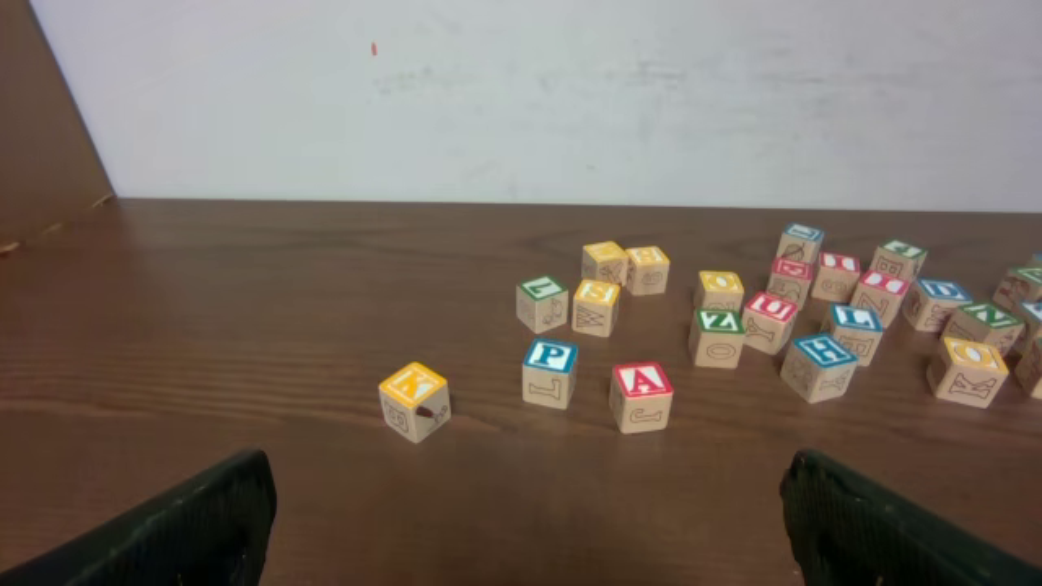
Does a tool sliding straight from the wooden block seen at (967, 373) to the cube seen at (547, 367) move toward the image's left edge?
Yes
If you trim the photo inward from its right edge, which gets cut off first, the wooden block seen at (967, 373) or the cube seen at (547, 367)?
The wooden block
